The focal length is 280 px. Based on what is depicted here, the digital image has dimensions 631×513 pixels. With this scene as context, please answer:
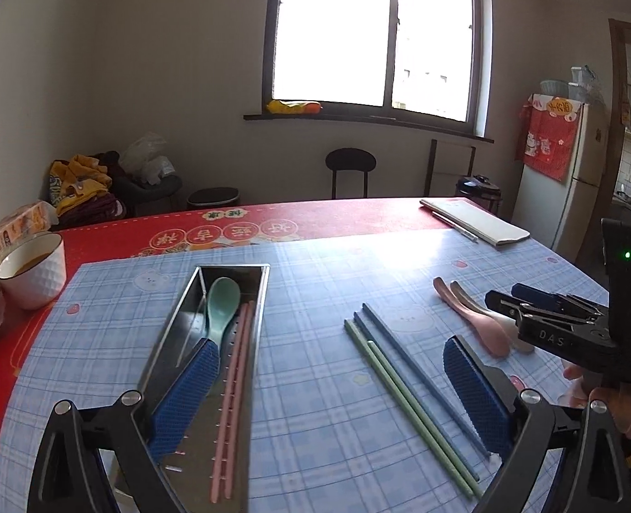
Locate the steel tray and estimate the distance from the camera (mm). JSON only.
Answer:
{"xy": [258, 274], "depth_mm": 337}

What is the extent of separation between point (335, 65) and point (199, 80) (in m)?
0.707

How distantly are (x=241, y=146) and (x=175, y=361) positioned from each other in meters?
1.165

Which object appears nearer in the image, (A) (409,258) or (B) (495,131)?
(A) (409,258)

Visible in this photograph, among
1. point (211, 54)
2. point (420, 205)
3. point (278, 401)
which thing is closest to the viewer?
point (278, 401)

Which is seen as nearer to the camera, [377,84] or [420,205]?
[420,205]

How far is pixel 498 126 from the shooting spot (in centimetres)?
147.8

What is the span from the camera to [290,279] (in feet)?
1.267

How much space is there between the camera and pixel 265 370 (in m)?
0.250

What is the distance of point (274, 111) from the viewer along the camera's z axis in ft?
3.859

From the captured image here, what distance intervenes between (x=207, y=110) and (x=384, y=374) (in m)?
1.269

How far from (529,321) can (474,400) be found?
128 mm

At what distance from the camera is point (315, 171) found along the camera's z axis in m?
1.361

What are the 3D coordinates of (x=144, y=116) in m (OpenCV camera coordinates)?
(-0.787, -0.635, 1.001)

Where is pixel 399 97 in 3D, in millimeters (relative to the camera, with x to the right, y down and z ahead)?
(482, -931, 1417)

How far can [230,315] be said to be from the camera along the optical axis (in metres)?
0.298

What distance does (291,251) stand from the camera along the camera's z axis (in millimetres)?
455

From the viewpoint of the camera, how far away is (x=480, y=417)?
69 millimetres
